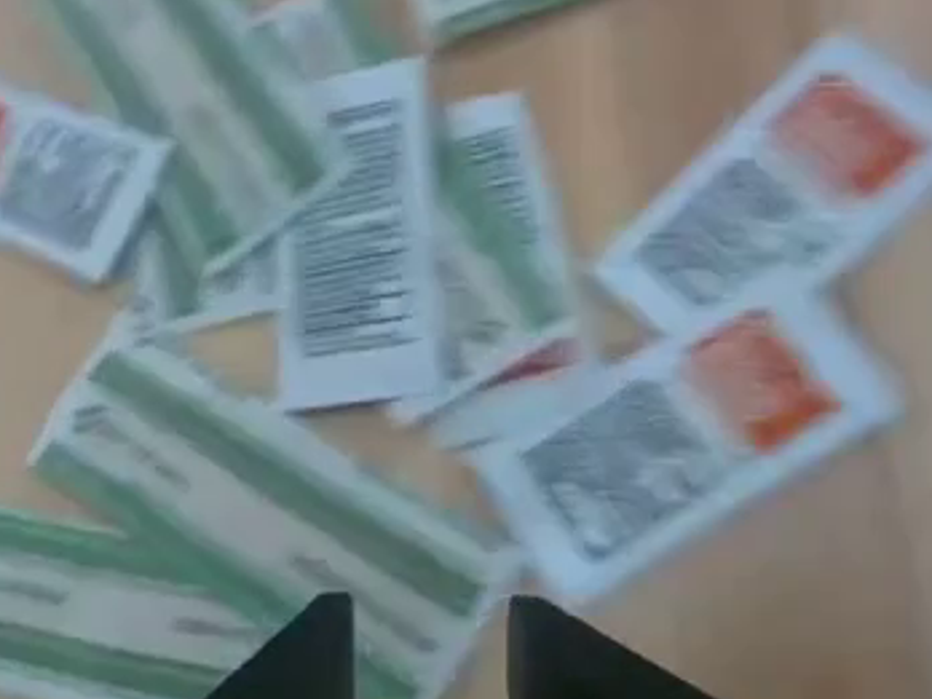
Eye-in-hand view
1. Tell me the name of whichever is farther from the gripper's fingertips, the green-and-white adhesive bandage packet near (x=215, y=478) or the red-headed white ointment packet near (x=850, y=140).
The red-headed white ointment packet
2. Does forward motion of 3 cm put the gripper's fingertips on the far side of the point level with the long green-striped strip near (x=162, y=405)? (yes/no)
No
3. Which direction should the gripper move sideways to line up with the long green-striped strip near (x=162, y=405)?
Left
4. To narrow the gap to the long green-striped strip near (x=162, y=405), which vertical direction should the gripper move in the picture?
Up
